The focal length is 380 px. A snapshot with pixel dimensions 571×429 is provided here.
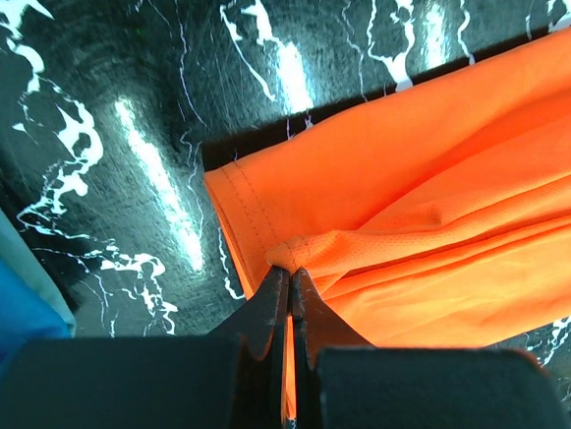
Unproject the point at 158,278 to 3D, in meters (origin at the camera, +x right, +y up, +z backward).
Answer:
(-0.070, -0.035, -0.211)

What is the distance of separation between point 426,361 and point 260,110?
0.163 metres

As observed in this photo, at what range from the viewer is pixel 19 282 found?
160 mm

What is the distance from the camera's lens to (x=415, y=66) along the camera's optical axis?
189 millimetres

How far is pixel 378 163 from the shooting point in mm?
188

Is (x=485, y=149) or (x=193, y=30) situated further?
(x=485, y=149)

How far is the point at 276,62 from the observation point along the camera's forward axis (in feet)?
0.567

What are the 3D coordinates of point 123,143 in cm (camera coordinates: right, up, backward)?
(-7.2, 3.2, -17.3)

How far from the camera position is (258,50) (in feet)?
0.554

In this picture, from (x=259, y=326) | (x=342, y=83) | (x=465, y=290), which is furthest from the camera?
(x=465, y=290)

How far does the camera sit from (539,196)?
0.218 metres

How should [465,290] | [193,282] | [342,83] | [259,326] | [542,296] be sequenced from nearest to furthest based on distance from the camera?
[259,326]
[342,83]
[193,282]
[465,290]
[542,296]

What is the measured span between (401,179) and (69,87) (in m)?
0.155

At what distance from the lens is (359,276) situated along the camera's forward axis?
224 millimetres

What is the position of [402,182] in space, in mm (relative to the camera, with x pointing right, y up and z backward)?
(60, 16, -194)

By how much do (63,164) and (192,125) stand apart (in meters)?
0.059

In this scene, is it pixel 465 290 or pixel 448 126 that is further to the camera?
pixel 465 290

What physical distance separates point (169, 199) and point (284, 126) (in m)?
0.067

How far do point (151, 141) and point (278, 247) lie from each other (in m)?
0.083

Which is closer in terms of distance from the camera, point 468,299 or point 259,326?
point 259,326

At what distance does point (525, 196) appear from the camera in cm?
21.2

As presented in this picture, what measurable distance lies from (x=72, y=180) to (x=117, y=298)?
71 millimetres

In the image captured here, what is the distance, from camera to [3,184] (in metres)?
0.170
